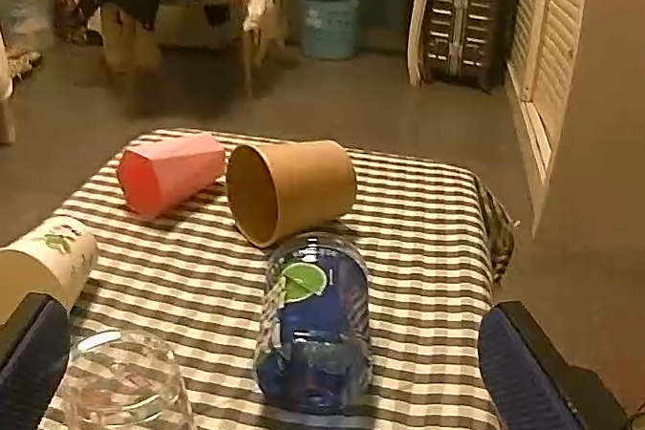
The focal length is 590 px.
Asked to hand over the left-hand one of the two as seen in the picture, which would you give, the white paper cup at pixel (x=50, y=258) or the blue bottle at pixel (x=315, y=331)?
the white paper cup

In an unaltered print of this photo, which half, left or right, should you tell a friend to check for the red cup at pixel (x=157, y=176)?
left

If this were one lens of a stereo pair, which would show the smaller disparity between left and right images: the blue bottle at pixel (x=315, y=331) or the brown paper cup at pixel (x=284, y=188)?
the brown paper cup

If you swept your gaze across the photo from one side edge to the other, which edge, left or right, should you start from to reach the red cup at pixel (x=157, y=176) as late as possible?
right

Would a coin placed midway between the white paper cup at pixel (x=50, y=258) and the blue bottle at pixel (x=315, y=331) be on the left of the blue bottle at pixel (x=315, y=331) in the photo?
yes

